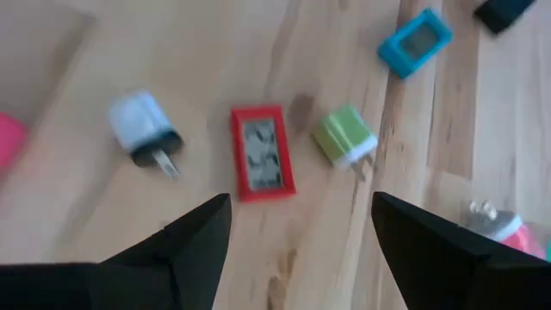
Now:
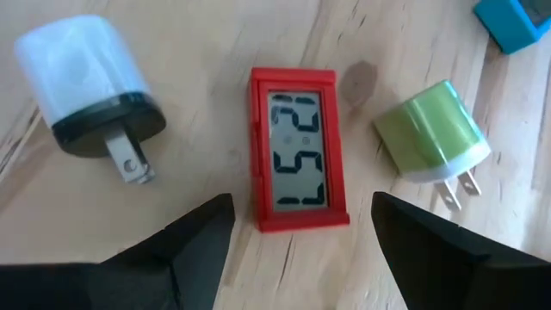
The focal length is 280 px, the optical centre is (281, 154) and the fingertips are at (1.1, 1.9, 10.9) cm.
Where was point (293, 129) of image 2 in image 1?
[258, 141]
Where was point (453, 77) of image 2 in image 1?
[366, 97]
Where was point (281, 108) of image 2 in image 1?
[250, 130]
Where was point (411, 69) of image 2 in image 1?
[336, 96]
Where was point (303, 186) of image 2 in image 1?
[267, 174]
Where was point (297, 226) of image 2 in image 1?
[265, 198]
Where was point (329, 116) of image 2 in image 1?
[279, 132]
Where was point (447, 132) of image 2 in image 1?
[353, 132]
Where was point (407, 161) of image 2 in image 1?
[331, 153]
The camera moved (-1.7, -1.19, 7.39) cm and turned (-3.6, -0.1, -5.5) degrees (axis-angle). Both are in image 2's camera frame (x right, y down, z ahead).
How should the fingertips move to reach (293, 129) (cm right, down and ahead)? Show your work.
In image 1: (258, 141)
Lens distortion: small
Corrected for the turn = (258, 141) rotated by (3.6, 0.1, 5.5) degrees = (261, 121)
Parallax in x = 261 - 293 = -32 px
Pixels from centre = 261 - 281 = -20 px
Depth = (focal length * move right - pixels from centre * move ahead) / parallax = (280 * (-1.7) - (-20) * 7.39) / (-32) = (-476 - (-147.8)) / (-32) = -328.2 / (-32) = 10.3 cm
Right of the camera = (x - centre x) * depth / focal length = (293 - 281) * 10.3 / 280 = 0.4 cm
Down from the camera = (y - centre y) * depth / focal length = (129 - 154) * 10.3 / 280 = -0.9 cm
Offset = (right, down, depth) - fingertips = (0.4, -0.9, 10.3) - (1.1, 1.9, 10.9) = (-0.7, -2.8, -0.6) cm
Between the fingers? no
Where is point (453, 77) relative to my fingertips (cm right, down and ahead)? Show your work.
In image 1: (366, 97)
Lens distortion: small
Corrected for the turn = (366, 97) rotated by (3.6, 0.1, 5.5) degrees = (374, 87)
Parallax in x = 374 - 453 = -79 px
Pixels from centre = 374 - 281 = 93 px
Depth = (focal length * move right - pixels from centre * move ahead) / parallax = (280 * (-1.7) - 93 * 7.39) / (-79) = (-476 - 687.27) / (-79) = -1163.27 / (-79) = 14.7 cm
Right of the camera = (x - centre x) * depth / focal length = (453 - 281) * 14.7 / 280 = 9.0 cm
Down from the camera = (y - centre y) * depth / focal length = (77 - 154) * 14.7 / 280 = -4.0 cm
Offset = (right, down, depth) - fingertips = (9.0, -4.0, 14.7) - (1.1, 1.9, 10.9) = (7.9, -5.9, 3.8) cm
Between the fingers? no
